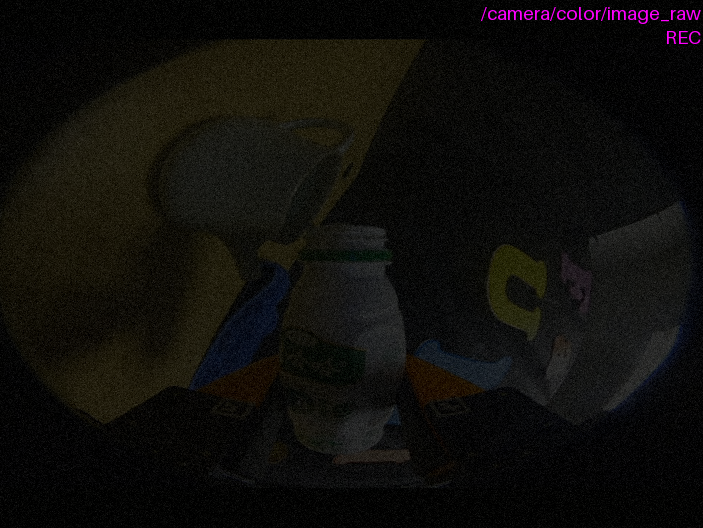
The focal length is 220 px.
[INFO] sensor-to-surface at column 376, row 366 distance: 84 millimetres
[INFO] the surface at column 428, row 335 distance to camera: 494 millimetres
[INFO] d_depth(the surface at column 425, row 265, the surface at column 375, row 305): 507 millimetres
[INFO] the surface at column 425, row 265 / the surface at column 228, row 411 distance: 598 millimetres
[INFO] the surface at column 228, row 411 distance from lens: 54 millimetres
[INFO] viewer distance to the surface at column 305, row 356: 82 millimetres
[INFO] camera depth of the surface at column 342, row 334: 79 millimetres
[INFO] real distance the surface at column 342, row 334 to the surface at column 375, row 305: 19 millimetres
